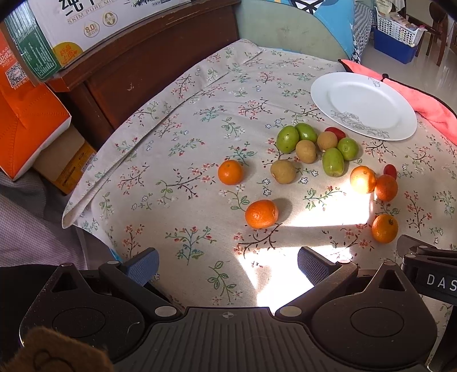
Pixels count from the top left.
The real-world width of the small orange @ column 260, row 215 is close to 3 cm.
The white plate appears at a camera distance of 30 cm.
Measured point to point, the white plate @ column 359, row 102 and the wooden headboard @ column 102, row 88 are 44 cm apart.
